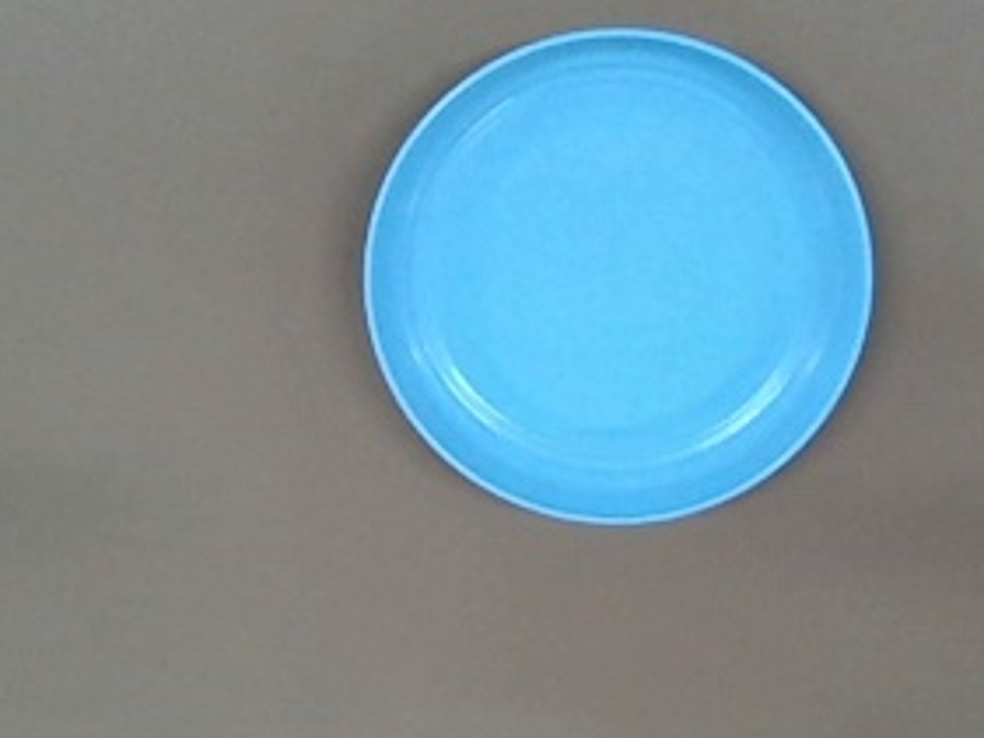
Does the blue plate measure wider than 0.35 m across?
no
Estimate the camera's range to the blue plate. (in metres)
~0.544 m
